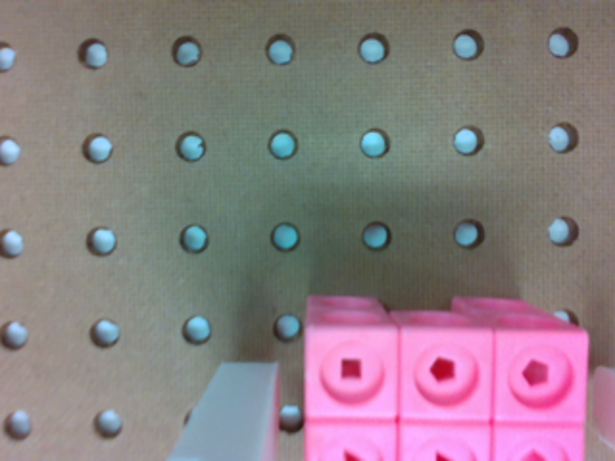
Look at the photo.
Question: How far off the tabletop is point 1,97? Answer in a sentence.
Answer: Relative to the tabletop, the height of point 1,97 is 0.0 centimeters.

